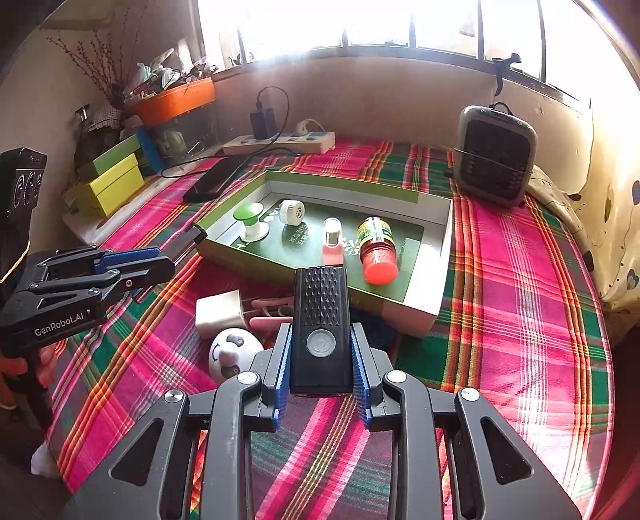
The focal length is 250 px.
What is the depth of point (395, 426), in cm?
6.5
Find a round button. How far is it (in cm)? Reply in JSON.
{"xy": [321, 343], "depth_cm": 10.5}
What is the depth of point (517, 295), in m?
0.178
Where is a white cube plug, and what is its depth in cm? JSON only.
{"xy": [220, 314], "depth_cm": 17.7}
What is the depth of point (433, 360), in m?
0.154
